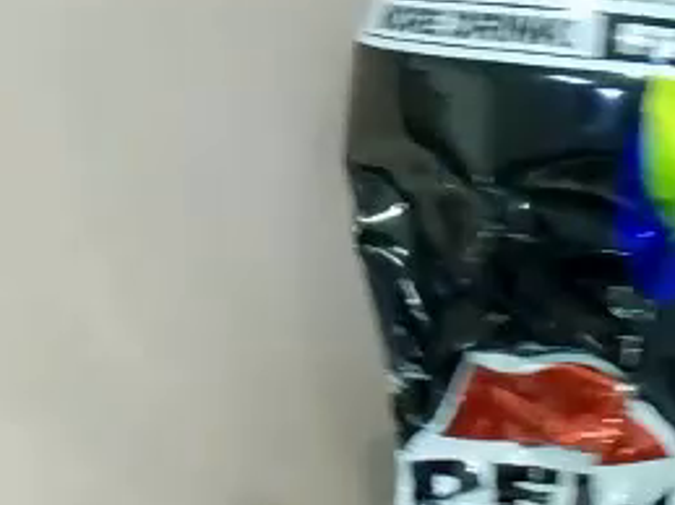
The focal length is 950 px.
What is the distance between the camera and the surface at (618, 415)? Use mm. Format: JSON Answer: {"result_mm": 104}
Figure out the depth difference between the surface at (285, 433) and the closer surface at (579, 436)
Use mm. Format: JSON Answer: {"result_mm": 59}
Give the 3D distance separating the surface at (618, 415) and the surface at (115, 162). Use mm. Format: JSON Answer: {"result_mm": 95}
how far away is the surface at (579, 436) from the surface at (301, 245)
Use mm. Format: JSON Answer: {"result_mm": 64}
Can you measure the surface at (267, 318) to the surface at (285, 433)? Use mm. Format: JSON Answer: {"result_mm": 21}
Would the surface at (267, 318) be more than 300 millimeters from the camera in this shot? Format: JSON Answer: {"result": false}
Can you tell if the surface at (301, 245) is more than 69 millimeters away from the camera? Format: JSON Answer: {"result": true}
